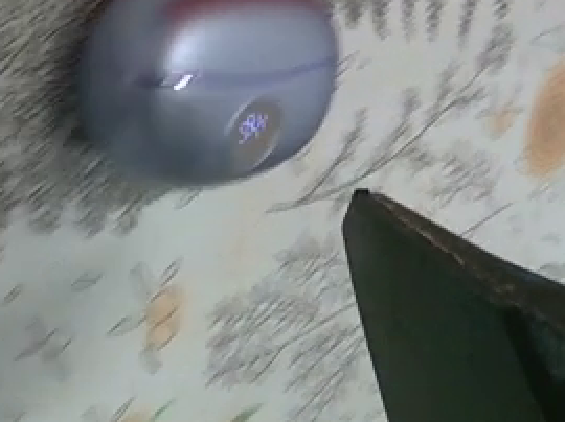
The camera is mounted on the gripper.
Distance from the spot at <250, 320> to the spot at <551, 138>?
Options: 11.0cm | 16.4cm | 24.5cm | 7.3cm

16.4cm

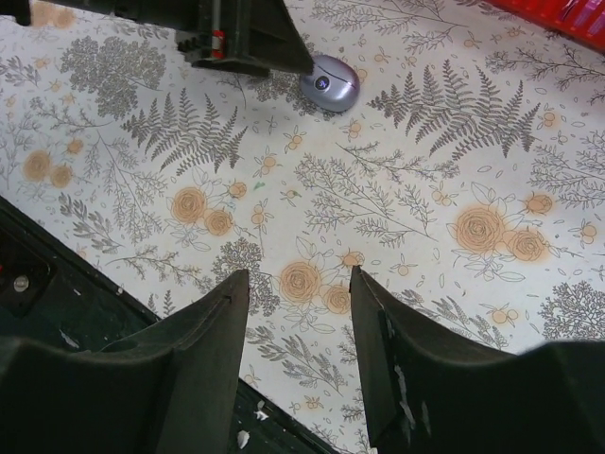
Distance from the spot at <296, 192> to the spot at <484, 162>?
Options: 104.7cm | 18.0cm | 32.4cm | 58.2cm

18.0cm

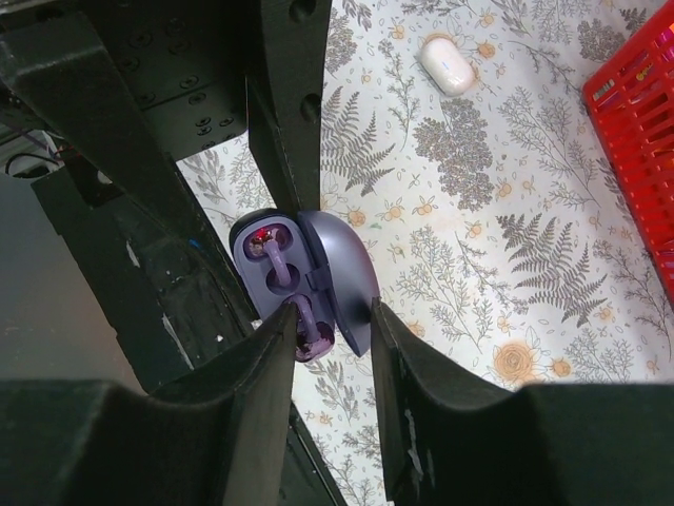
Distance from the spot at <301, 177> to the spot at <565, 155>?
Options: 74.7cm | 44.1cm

44.1cm

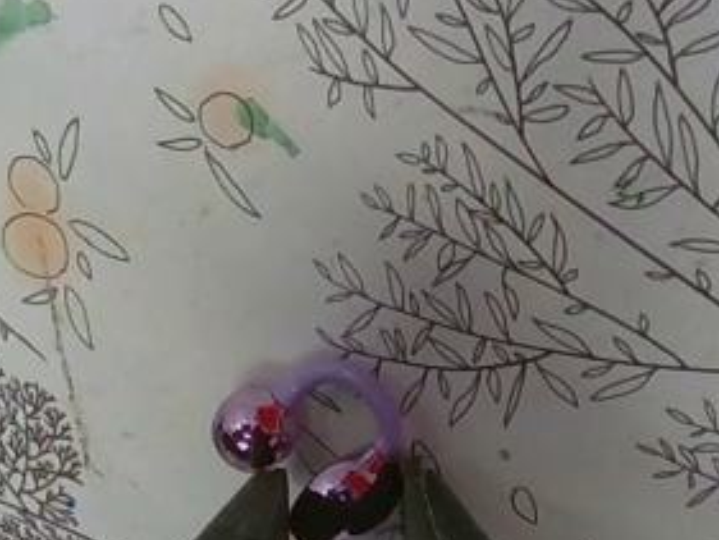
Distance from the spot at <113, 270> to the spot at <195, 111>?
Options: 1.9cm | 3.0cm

3.0cm

